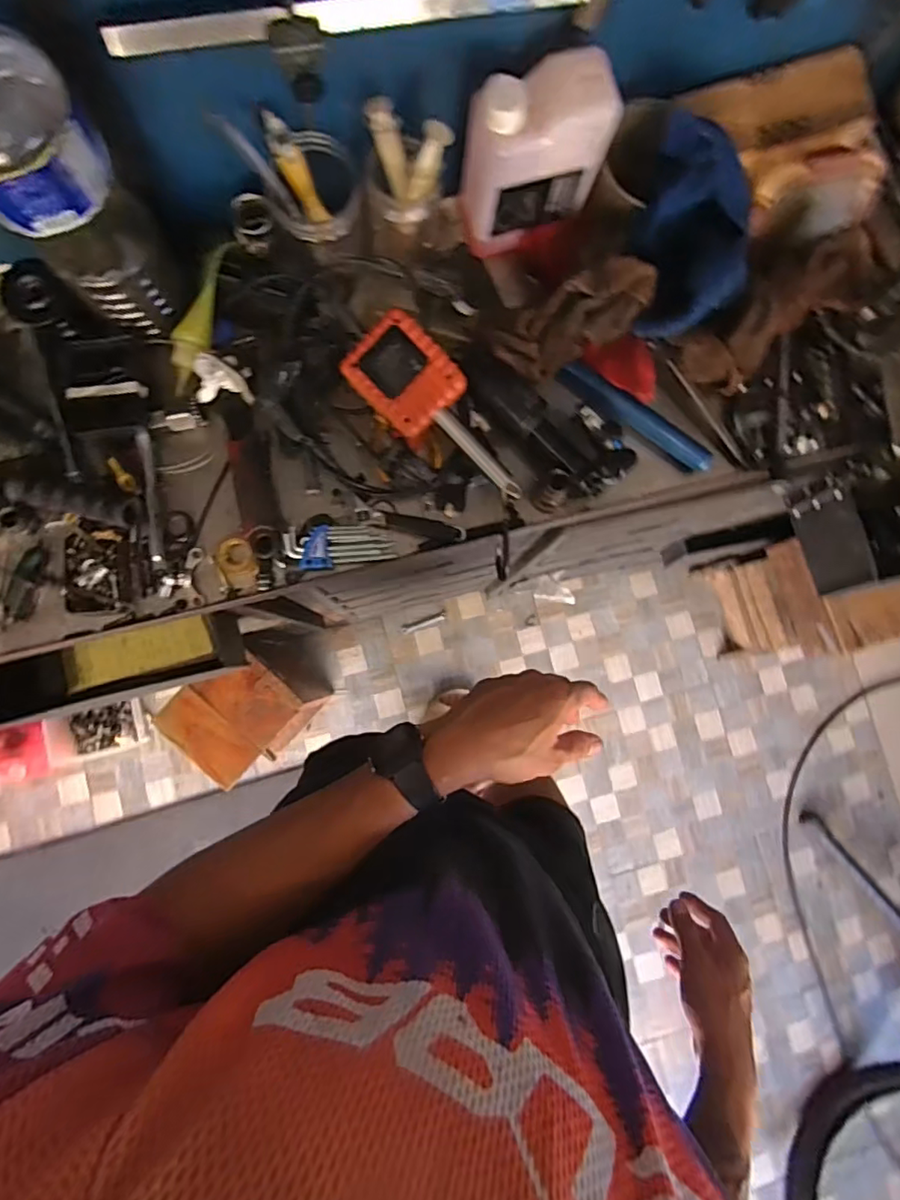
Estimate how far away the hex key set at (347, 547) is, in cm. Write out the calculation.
Edges: (284, 551), (394, 540)
Physical size ≈ 11.8 cm
Apparent size = √((394 - 284)² + (551 - 540)²) = 111 px
Focal length ≈ 570 px
Distance from the camera = focal length · physical size / apparent size = 570 · 11.8 / 111 = 60.6 cm
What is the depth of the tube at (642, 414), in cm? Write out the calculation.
Edges: (562, 371), (711, 468)
Physical size ≈ 20.2 cm
Apparent size = √((711 - 562)² + (468 - 371)²) = 178 px
Distance from the camera = focal length · physical size / apparent size = 570 · 20.2 / 178 = 64.7 cm
